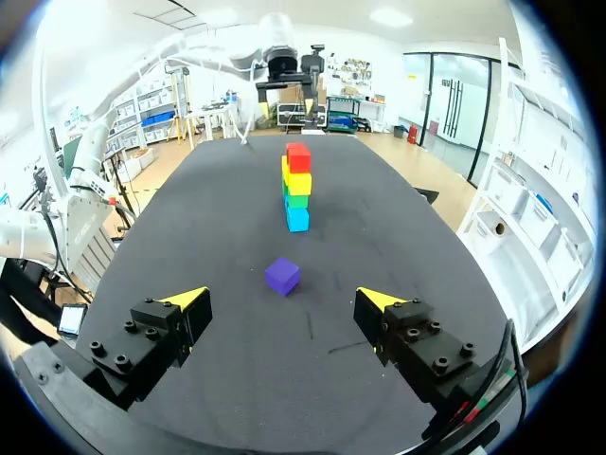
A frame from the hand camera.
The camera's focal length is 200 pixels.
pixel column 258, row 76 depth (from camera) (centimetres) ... 43.5
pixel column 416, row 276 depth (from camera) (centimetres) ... 24.8
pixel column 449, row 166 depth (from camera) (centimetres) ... 289.2
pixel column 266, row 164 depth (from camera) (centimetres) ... 54.3
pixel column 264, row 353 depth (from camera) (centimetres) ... 17.6
